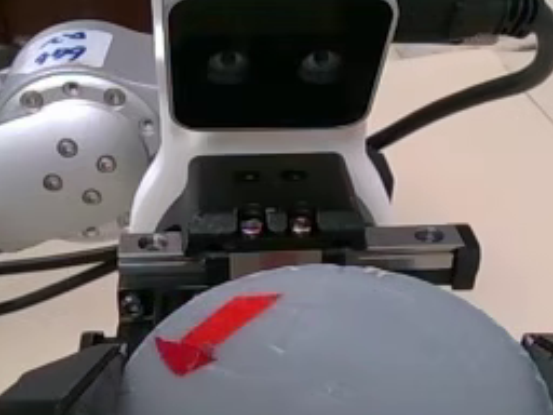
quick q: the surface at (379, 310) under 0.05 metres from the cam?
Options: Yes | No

No

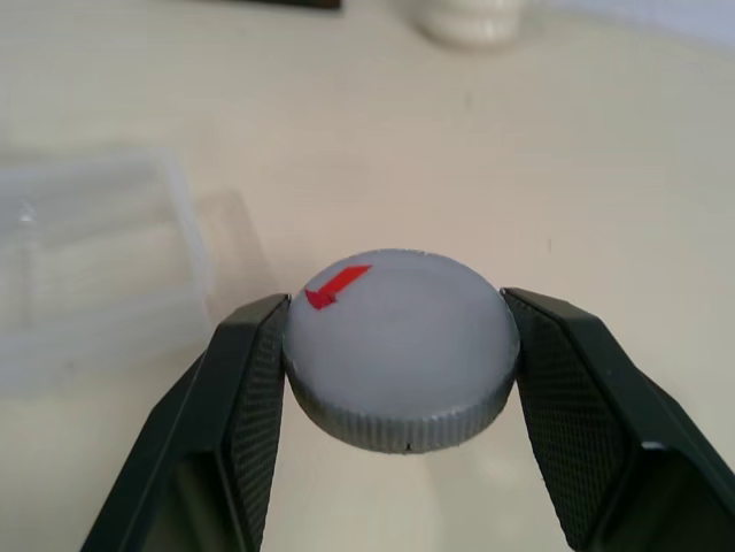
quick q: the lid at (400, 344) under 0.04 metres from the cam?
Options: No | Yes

No

